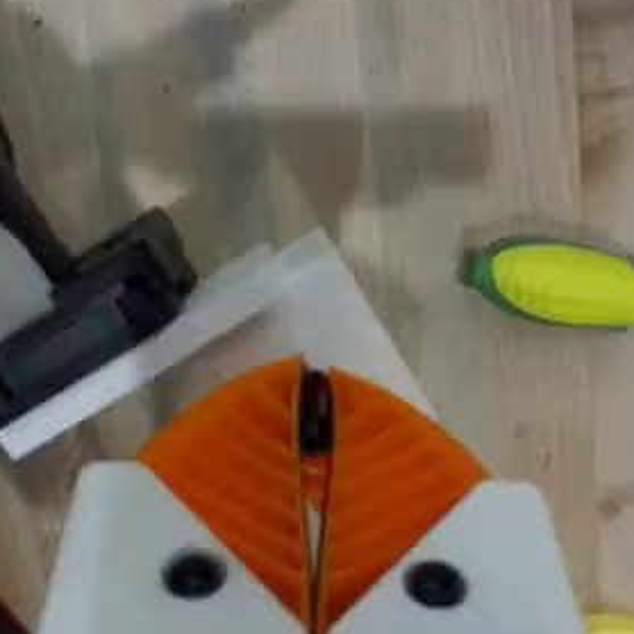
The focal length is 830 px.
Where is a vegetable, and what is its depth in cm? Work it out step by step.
Location: (571, 287)
Edges: (557, 326), (568, 240)
Span in pixels = √((568 - 557)² + (326 - 240)²) = 87 px
Actual span ≈ 3.7 cm
Depth = focal length · actual span / span in pixels = 830 · 3.7 / 87 = 35.3 cm
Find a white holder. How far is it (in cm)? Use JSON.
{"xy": [262, 305], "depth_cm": 18.5}
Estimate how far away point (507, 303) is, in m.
0.357
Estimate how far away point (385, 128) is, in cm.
36.2
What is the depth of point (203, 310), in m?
0.182
